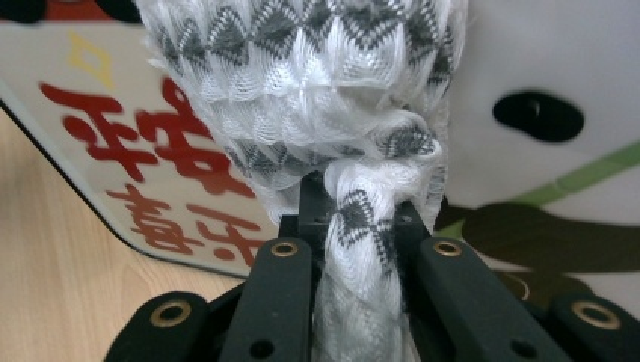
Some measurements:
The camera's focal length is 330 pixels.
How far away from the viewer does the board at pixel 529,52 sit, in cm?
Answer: 7.3 centimeters.
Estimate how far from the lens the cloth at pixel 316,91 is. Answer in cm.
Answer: 6.9 centimeters.
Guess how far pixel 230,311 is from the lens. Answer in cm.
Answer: 6.7 centimeters.
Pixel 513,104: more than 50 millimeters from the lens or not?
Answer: Yes.
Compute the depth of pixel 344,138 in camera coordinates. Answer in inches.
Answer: 3.0 inches.
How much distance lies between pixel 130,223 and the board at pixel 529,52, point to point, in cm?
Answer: 20.9 centimeters.
